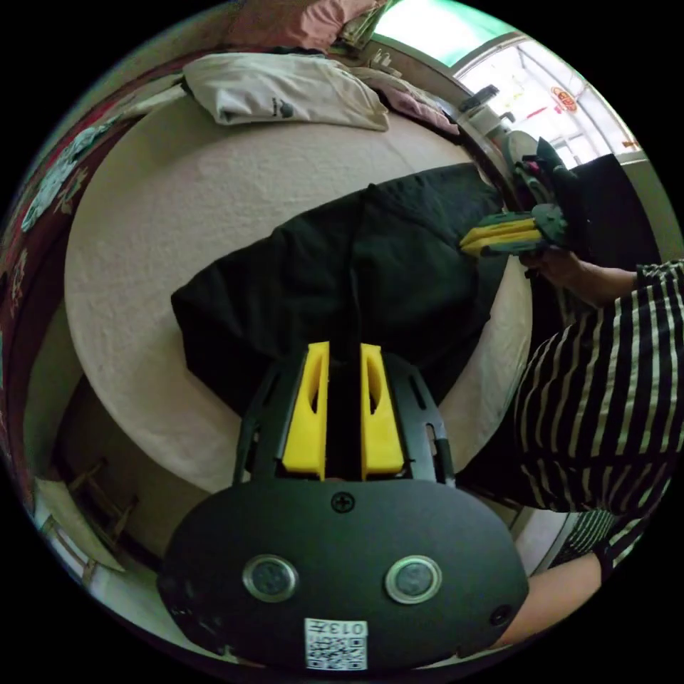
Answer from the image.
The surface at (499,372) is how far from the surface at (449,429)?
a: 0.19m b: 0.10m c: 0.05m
a

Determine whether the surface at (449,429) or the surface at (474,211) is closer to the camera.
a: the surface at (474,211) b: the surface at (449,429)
b

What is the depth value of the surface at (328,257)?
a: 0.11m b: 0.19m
b

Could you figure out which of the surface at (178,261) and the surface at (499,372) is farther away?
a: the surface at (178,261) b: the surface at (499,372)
b

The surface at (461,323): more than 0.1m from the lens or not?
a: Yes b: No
a

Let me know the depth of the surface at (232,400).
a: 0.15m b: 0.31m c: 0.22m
a

